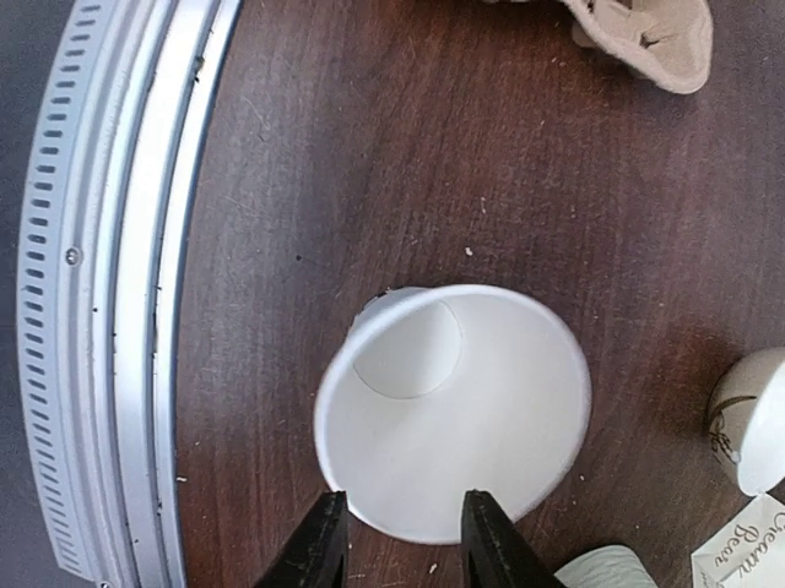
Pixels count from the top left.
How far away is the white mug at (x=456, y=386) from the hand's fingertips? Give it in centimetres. ~12.1cm
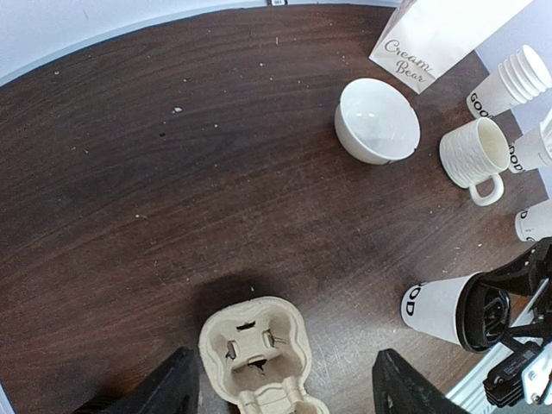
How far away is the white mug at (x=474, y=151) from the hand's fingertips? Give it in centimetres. ~41.1cm
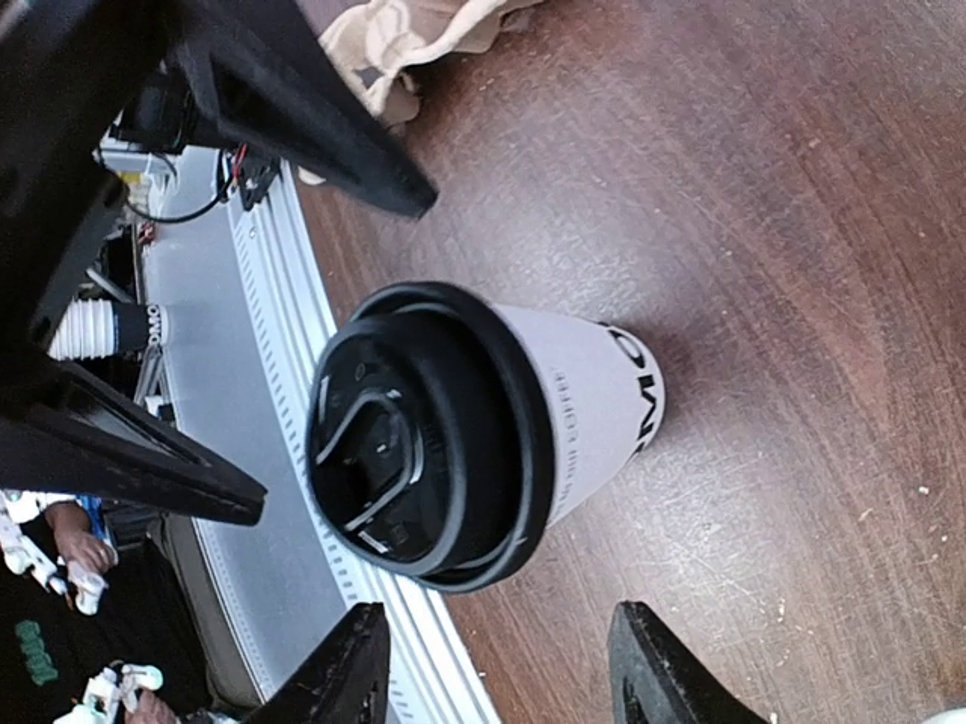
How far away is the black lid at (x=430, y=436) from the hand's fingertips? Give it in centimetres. ~4.6cm
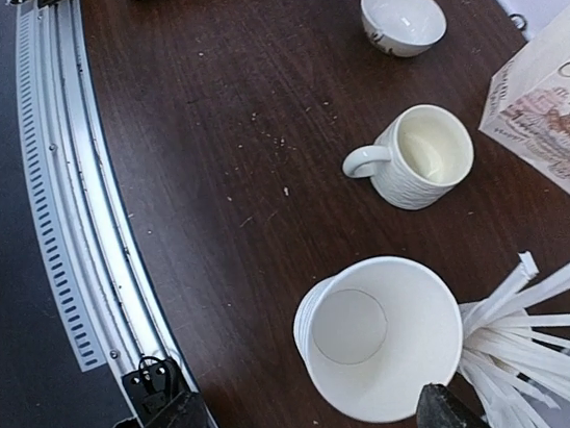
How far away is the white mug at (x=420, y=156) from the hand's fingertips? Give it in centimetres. ~37.7cm
